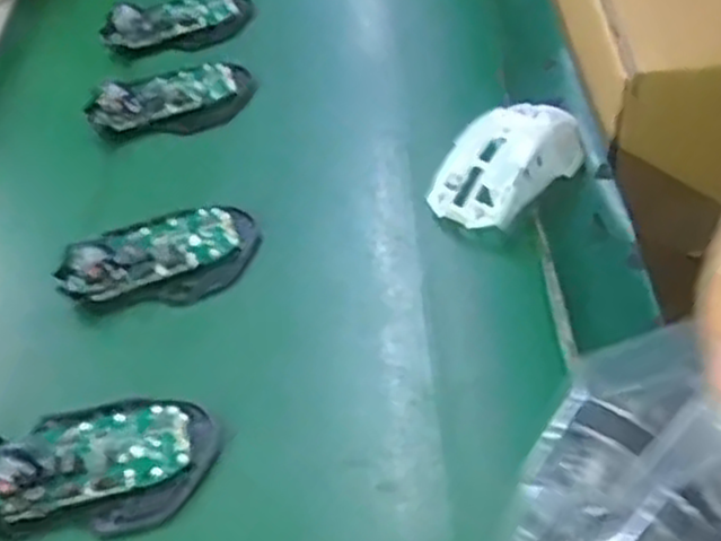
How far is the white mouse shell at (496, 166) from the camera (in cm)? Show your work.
Edge pixels: (437, 217), (568, 112)
Physical size ≈ 10.2 cm
Size in pixels = √((568 - 437)² + (217 - 112)²) = 168 px
Focal length ≈ 890 px
Depth = focal length · physical size / size in pixels = 890 · 10.2 / 168 = 54.0 cm
